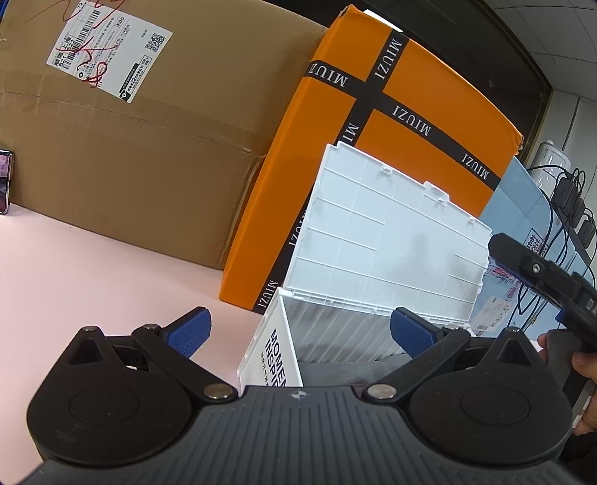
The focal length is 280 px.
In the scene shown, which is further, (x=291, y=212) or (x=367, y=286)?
(x=291, y=212)

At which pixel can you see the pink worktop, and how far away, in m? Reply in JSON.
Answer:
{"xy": [75, 284], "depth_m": 0.193}

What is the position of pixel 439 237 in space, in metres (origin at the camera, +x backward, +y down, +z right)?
(-0.212, -0.005, 0.116)

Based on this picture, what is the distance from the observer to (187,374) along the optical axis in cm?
6.7

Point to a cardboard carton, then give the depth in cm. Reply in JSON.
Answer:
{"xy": [123, 149], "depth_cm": 21.9}

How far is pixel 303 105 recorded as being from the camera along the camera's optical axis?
185mm

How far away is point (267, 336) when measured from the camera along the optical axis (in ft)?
0.566

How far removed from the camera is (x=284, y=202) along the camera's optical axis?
222mm

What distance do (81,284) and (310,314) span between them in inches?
8.25

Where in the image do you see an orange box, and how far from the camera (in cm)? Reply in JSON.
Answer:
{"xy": [418, 97], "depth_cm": 18.1}

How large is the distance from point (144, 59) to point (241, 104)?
10.5cm

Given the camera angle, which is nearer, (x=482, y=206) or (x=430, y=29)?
(x=482, y=206)

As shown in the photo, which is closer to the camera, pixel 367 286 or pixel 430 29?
pixel 367 286

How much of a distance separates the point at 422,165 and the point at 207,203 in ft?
0.666

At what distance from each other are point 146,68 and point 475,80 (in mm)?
3977

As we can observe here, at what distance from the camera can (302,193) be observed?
0.219 metres

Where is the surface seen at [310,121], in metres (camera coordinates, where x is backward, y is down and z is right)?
(-0.191, -0.089, 0.008)

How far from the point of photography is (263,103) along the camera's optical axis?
22.3 cm

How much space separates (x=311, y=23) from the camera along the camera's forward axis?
0.192 m

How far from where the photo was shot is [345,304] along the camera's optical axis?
7.42 inches
